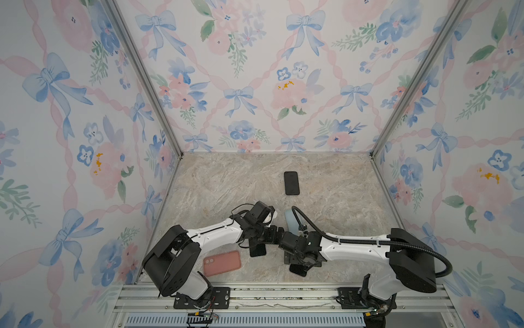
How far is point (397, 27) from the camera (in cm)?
77.3
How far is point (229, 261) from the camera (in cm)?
85.5
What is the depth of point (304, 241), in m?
0.662
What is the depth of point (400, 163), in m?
1.044
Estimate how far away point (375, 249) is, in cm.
47.7
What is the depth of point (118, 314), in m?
0.732
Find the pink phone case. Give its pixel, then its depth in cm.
(229, 261), 85.4 cm
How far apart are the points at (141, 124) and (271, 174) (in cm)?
66.8
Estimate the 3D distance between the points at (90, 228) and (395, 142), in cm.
135.7
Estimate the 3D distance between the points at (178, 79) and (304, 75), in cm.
56.8
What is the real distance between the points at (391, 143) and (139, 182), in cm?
127.4
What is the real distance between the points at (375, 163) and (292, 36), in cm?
86.6
